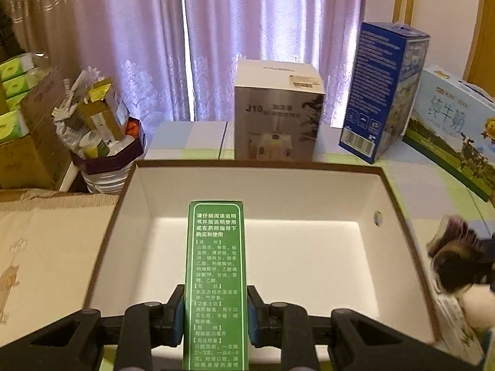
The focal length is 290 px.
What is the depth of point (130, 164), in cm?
103.2
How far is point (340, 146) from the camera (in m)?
0.58
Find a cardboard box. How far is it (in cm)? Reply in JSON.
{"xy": [457, 126], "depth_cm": 45.4}
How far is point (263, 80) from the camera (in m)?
0.39
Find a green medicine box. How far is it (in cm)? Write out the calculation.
Location: (215, 298)
Endpoints: (185, 286), (245, 286)
Apparent size = 245 - 185 = 60 px
Actual size: about 2.9 cm
Depth = focal length * actual size / apparent size = 290 * 2.9 / 60 = 14.0 cm
